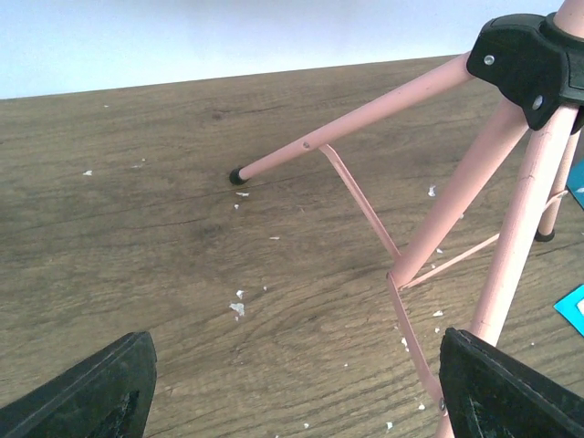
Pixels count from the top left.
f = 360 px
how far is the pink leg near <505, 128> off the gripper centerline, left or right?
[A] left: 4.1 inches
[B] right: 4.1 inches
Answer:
[B]
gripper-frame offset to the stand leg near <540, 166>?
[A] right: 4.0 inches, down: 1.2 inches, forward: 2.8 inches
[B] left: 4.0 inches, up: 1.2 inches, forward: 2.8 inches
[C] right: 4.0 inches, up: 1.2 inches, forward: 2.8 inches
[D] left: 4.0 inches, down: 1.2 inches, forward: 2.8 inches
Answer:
[C]
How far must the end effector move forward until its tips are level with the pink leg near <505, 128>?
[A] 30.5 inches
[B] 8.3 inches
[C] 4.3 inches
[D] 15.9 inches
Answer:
[C]
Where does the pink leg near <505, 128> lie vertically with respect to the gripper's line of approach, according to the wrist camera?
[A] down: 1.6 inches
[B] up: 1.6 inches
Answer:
[B]
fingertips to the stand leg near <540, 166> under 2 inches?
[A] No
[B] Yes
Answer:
[A]
